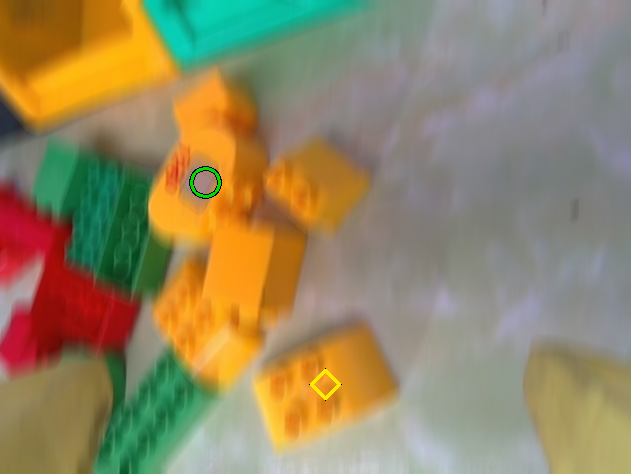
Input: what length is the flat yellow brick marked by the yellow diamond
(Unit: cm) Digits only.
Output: 5.9
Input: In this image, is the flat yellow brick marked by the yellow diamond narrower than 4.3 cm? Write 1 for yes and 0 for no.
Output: 1
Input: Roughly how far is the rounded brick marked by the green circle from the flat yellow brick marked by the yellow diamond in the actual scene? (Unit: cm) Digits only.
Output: 10.6
